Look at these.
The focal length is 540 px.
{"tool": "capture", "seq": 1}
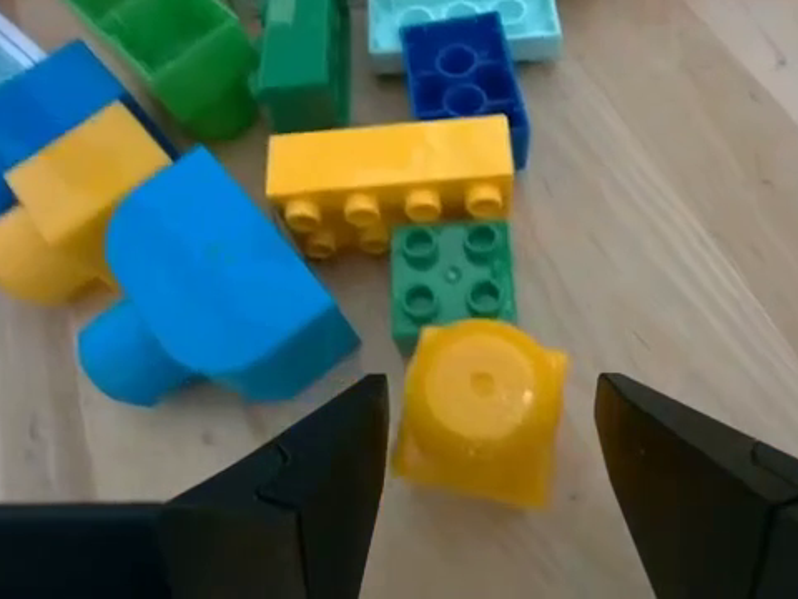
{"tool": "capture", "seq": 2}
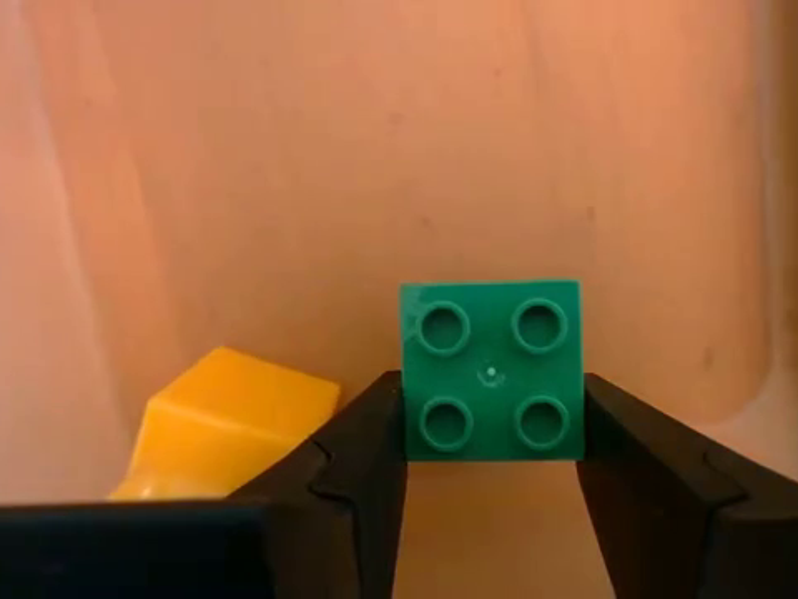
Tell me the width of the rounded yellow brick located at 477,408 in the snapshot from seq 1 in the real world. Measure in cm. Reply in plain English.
It measures about 3.0 cm.
